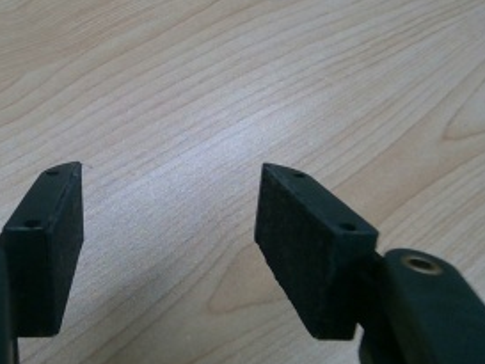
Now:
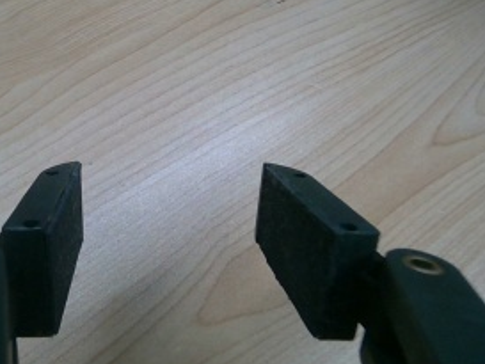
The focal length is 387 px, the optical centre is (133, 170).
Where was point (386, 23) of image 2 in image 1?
[397, 18]
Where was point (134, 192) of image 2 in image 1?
[144, 181]
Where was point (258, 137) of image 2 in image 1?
[268, 129]
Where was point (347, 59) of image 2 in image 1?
[358, 53]
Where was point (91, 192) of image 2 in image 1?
[101, 181]
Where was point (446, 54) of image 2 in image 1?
[458, 49]
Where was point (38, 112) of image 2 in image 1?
[48, 101]
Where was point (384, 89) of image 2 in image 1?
[395, 83]
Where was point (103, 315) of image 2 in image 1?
[114, 302]
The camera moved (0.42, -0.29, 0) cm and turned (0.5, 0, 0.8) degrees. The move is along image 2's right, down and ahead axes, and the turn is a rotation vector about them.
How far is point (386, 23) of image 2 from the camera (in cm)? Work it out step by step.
Match in image 1: (397, 18)
Lens distortion: small
Without the rotation = (397, 18) rotated by (-0.5, 0, -0.8) degrees = (394, 18)
Shift in x = 394 - 386 = 8 px, too small to triangulate
Depth by eye ≈ 20.4 cm
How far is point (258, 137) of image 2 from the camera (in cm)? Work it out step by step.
Match in image 1: (268, 129)
Lens distortion: small
Without the rotation = (268, 129) rotated by (-0.5, 0, -0.8) degrees = (267, 131)
Shift in x = 267 - 258 = 9 px, too small to triangulate
Depth by eye ≈ 16.5 cm
